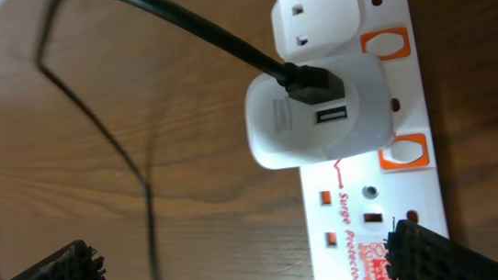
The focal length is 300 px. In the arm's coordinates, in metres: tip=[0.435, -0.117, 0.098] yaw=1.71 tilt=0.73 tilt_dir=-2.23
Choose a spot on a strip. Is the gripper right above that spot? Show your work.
Strip: pixel (357, 240)
Where the gripper would land: (311, 219)
Offset right in the picture ≈ 0.024 m
Offset up in the picture ≈ -0.008 m
Picture right, in the arm's axes = (cos(yaw), sin(yaw)) = (cos(1.71), sin(1.71)) = (-0.139, 0.990)
Picture up, in the arm's axes = (-sin(yaw), cos(yaw)) = (-0.990, -0.139)
Move = offset right × picture right + offset up × picture up = 0.024 × (-0.139, 0.990) + (-0.008) × (-0.990, -0.139) = (0.005, 0.025) m
Target = tip + move = (0.435, -0.117) + (0.005, 0.025) = (0.440, -0.092) m
Length of the move = √(0.005² + 0.025²) = 0.025 m
Lined up (within 0.02 m)? 0.025 ≥ 0.02, so no
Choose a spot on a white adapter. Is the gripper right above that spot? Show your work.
White adapter: pixel (316, 121)
Where the gripper would land: (311, 219)
Offset right in the picture ≈ 0.014 m
Offset up in the picture ≈ 0.050 m
Picture right, in the arm's axes = (cos(yaw), sin(yaw)) = (cos(1.71), sin(1.71)) = (-0.139, 0.990)
Picture up, in the arm's axes = (-sin(yaw), cos(yaw)) = (-0.990, -0.139)
Move = offset right × picture right + offset up × picture up = 0.014 × (-0.139, 0.990) + 0.050 × (-0.990, -0.139) = (-0.051, 0.007) m
Target = tip + move = (0.435, -0.117) + (-0.051, 0.007) = (0.384, -0.110) m
Length of the move = √((-0.051)² + 0.007²) = 0.051 m
Lined up (within 0.02 m)? 0.051 ≥ 0.02, so no
